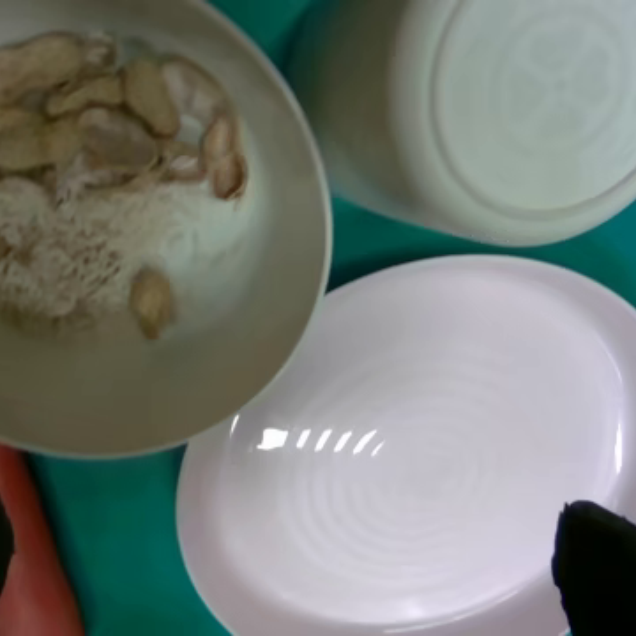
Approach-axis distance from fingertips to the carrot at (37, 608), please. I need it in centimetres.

7.2

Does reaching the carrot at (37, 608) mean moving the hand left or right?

left

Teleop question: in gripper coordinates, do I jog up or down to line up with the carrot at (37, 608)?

down

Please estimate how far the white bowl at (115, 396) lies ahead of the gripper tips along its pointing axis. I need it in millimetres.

80

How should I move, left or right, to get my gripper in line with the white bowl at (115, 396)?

left

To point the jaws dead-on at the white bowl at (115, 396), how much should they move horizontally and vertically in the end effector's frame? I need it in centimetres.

left 5.2, then down 2.8

